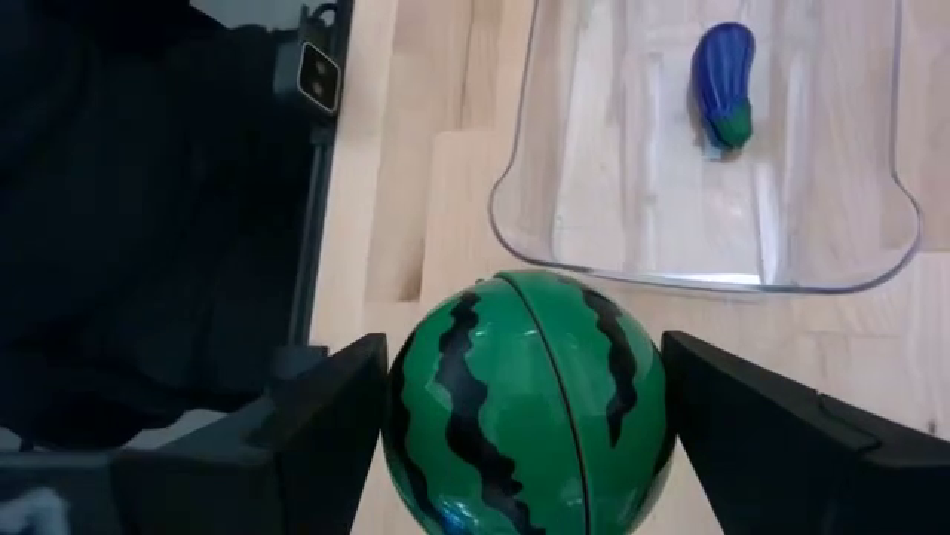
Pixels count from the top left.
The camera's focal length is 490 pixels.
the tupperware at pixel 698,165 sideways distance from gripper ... right: 11.5 cm
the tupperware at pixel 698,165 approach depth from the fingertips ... 17.7 cm
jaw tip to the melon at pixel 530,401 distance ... 3.3 cm
